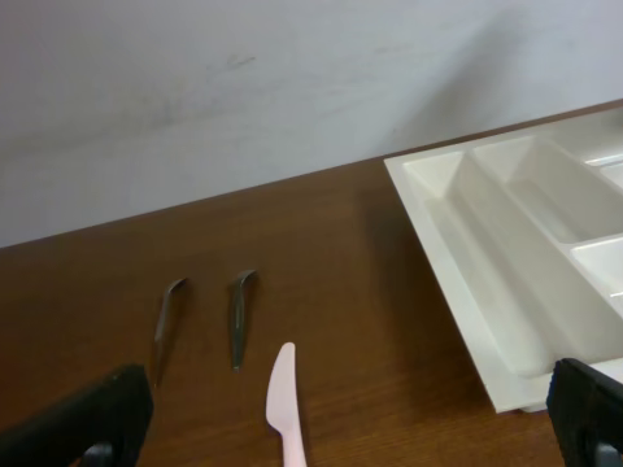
For the fingers to line up with the pale plastic knife, the hand should shift two inches to the left.
The approach-axis offset between the TCP and the pale plastic knife is five inches.
On the wrist cam picture, the pale plastic knife is away from where the fingers aim, vertically, by six inches down.
